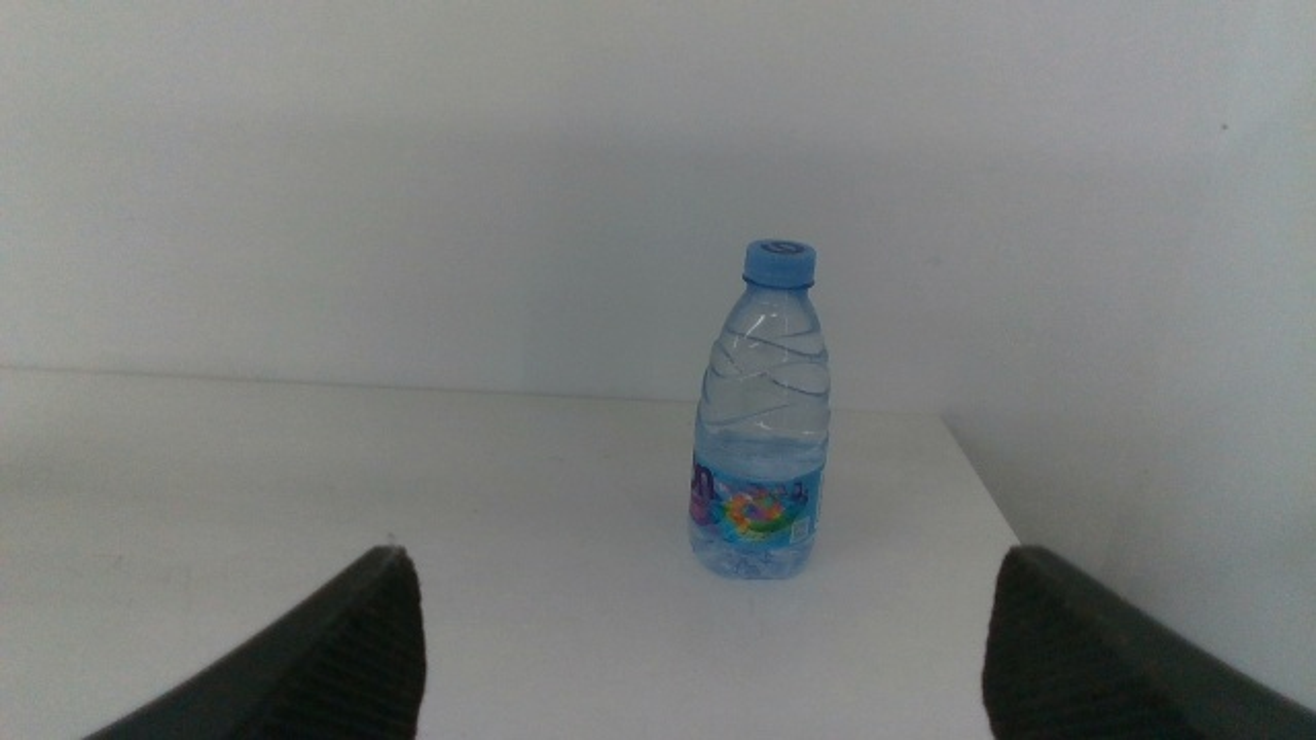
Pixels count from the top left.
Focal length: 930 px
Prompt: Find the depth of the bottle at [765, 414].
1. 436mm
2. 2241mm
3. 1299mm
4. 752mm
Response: 1.

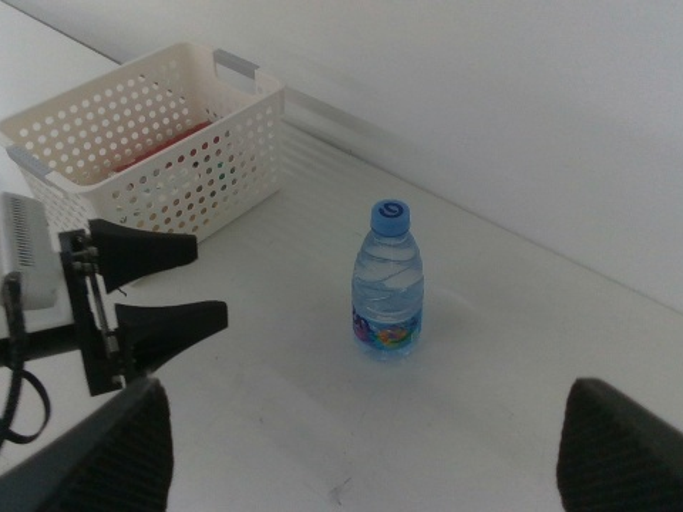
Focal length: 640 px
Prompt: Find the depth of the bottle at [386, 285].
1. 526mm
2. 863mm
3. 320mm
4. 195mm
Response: 1.

